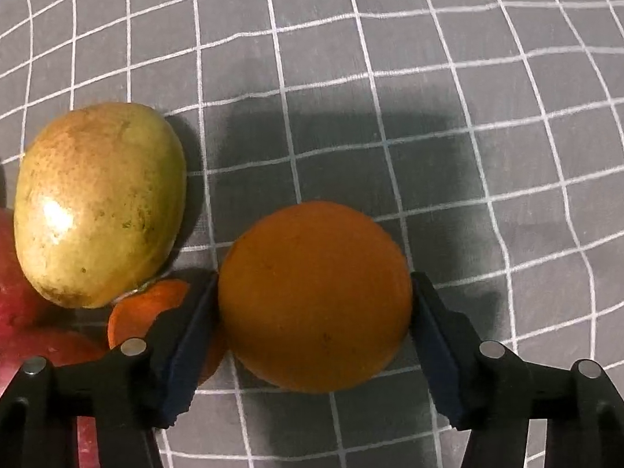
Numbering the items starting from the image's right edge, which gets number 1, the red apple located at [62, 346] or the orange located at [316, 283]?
the orange

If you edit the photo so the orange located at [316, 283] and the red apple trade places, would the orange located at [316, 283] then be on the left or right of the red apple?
left

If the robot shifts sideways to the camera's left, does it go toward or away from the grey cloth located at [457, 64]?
away from

